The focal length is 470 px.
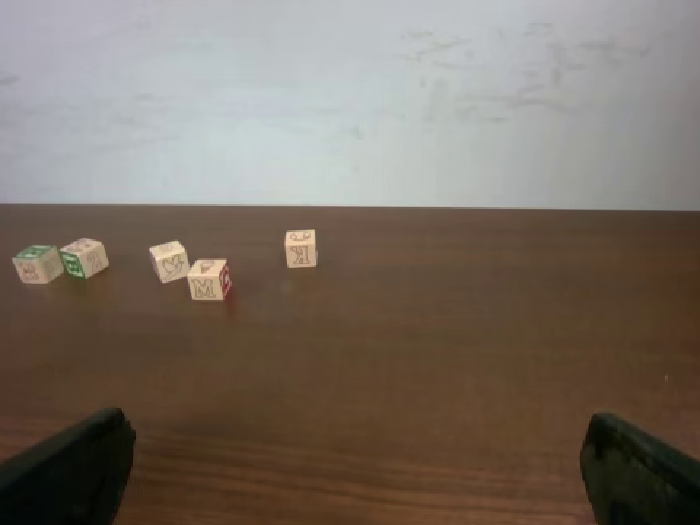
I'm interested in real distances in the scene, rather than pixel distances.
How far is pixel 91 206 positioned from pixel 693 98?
77.5 cm

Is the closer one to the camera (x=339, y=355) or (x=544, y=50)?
(x=339, y=355)

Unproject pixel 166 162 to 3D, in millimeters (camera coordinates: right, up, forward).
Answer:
(-247, 135, 638)

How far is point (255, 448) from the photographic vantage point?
0.984ft

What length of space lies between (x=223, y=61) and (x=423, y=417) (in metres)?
0.469

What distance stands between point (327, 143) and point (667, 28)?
0.389m

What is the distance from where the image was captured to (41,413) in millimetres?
333

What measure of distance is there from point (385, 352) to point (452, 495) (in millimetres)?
129

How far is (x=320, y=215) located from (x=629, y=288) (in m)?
0.356

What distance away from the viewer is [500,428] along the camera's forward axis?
1.000 ft

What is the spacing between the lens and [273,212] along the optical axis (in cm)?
62.6

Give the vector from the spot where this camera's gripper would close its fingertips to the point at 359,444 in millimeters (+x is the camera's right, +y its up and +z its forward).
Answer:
(5, -80, 205)

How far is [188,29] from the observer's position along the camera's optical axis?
0.550 m

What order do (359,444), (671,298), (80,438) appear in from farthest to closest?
(671,298)
(359,444)
(80,438)

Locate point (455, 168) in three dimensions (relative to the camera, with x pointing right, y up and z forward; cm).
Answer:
(13.2, 11.8, 59.1)

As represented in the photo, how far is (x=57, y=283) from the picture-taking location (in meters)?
0.491

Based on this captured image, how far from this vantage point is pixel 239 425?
0.317 meters

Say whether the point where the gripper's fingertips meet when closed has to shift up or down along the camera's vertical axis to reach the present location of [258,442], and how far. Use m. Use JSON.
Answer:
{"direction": "down", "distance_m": 0.081}

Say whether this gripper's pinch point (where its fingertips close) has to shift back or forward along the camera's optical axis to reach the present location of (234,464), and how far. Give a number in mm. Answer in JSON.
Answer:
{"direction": "forward", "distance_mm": 196}

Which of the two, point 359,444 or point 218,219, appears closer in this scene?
point 359,444

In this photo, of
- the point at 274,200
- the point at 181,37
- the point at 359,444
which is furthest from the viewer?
the point at 274,200

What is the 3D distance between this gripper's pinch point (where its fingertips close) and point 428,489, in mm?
204

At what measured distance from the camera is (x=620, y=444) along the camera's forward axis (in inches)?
3.22

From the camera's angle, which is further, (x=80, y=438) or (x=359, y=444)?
(x=359, y=444)

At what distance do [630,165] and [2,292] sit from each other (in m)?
0.712

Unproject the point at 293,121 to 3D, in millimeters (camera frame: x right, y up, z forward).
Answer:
(-70, 175, 588)

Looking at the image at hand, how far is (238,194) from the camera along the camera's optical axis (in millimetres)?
648
